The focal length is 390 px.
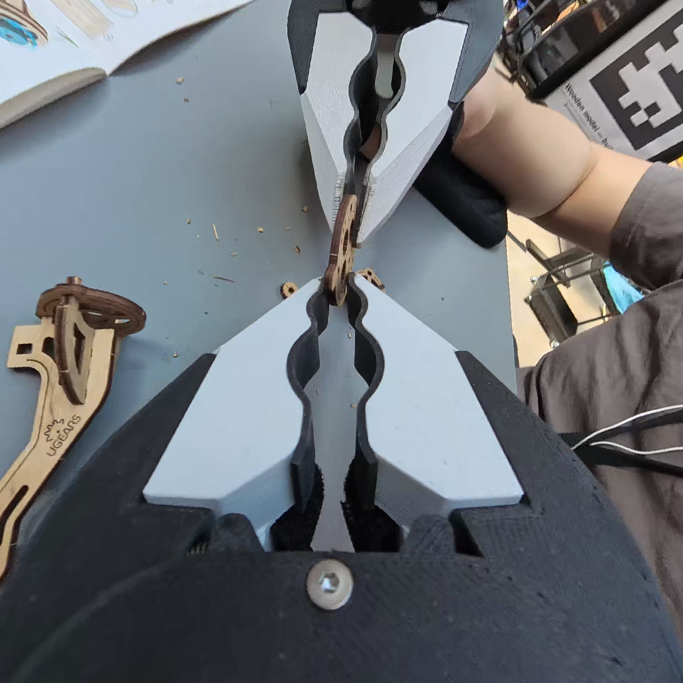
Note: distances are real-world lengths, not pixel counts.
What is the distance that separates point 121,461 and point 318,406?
0.12 metres

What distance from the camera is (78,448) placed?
124 mm

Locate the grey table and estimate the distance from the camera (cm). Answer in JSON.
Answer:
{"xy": [129, 202], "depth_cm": 15.1}

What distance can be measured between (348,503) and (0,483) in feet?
0.42

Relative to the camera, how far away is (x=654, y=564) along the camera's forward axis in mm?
285

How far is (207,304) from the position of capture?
0.536 ft

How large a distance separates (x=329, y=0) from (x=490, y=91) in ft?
0.53

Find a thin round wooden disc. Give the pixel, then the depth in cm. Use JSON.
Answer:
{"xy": [342, 247], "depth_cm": 13.6}

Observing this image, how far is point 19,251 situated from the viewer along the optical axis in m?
0.12

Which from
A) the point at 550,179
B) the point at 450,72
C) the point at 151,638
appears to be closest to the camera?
the point at 151,638

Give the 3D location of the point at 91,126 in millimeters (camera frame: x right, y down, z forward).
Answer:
(-99, -86, 149)

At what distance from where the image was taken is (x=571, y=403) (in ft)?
1.22

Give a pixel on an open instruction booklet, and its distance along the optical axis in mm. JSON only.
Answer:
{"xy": [29, 2], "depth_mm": 138}

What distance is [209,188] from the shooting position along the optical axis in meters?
0.18

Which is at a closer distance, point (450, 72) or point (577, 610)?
point (577, 610)

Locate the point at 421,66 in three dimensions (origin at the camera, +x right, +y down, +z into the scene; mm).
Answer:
(33, -112, 149)

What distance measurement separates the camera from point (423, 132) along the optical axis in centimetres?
14.4

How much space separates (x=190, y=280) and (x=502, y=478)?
13.9 cm

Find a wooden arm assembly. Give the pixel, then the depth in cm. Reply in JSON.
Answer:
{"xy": [54, 402], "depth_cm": 11.2}

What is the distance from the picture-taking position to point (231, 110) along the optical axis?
7.81 inches
